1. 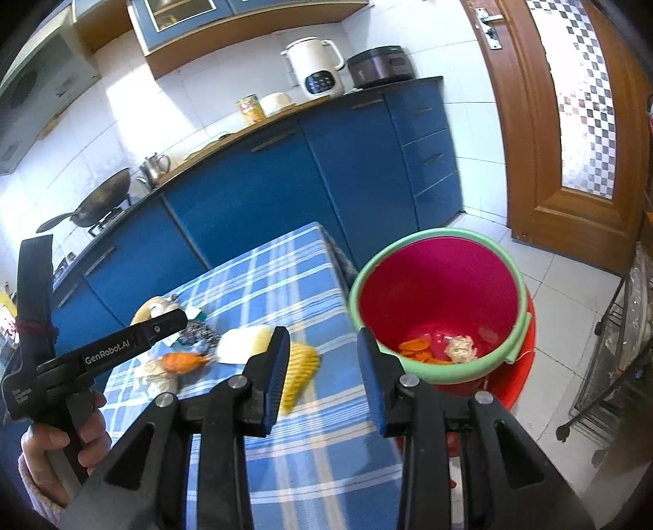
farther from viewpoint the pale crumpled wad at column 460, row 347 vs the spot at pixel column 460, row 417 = the pale crumpled wad at column 460, row 347
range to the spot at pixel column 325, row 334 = 0.288 meters
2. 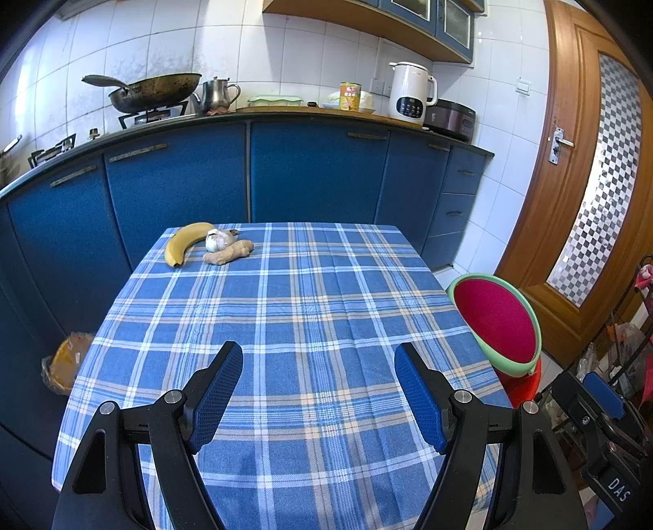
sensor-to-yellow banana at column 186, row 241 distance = 0.429 meters
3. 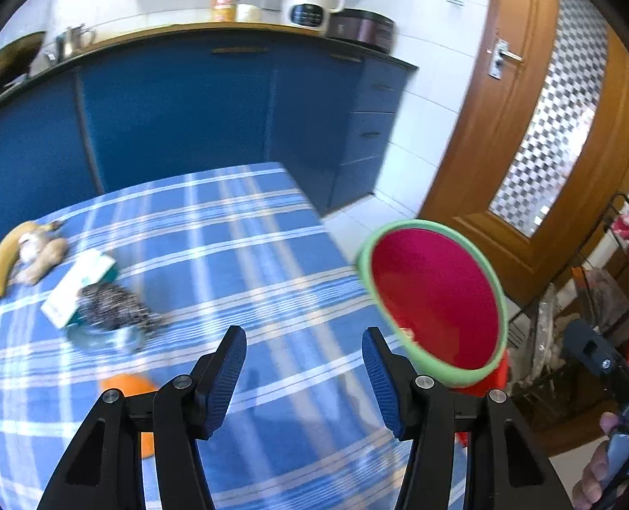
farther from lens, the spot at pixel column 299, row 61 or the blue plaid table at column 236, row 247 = the spot at pixel column 299, row 61
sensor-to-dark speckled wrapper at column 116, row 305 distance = 0.157 meters
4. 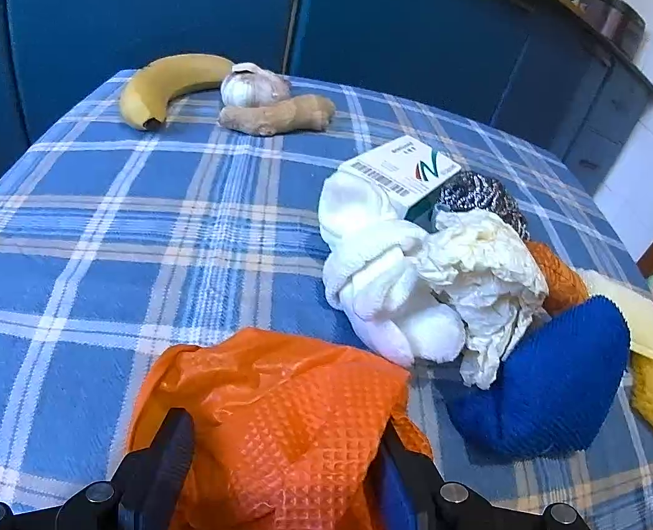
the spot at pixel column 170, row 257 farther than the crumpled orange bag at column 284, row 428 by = 0.078 meters
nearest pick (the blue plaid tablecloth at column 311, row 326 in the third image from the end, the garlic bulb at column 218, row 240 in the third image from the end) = the blue plaid tablecloth
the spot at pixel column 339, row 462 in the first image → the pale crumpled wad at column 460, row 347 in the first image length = 0.364 meters
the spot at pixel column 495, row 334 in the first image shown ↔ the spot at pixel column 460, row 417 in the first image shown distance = 0.398 meters
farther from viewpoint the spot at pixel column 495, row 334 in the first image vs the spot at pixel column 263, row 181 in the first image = the spot at pixel column 263, row 181 in the first image
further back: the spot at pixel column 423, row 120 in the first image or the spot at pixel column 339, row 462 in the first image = the spot at pixel column 423, row 120 in the first image
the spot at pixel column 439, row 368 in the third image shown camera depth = 0.211 meters
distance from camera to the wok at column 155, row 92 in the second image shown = 0.450 meters
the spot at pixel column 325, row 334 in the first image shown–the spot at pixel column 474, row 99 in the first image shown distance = 1.187 meters
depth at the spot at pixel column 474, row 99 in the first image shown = 0.784 meters
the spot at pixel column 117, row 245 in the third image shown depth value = 0.234 meters
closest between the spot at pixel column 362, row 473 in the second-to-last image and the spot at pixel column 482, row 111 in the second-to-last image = the spot at pixel column 362, row 473 in the second-to-last image
